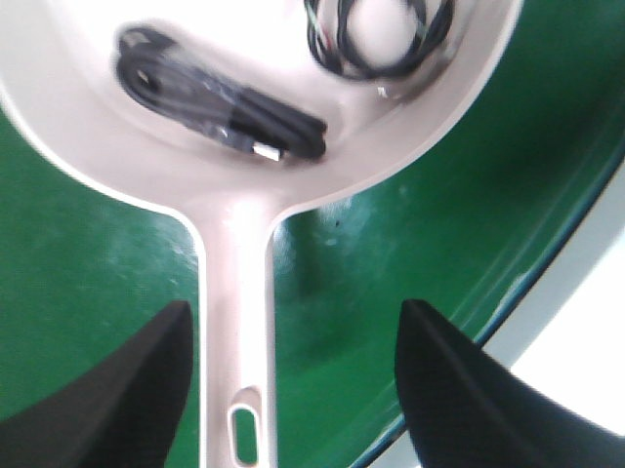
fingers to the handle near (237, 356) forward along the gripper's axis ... 65 millimeters
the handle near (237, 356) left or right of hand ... Left
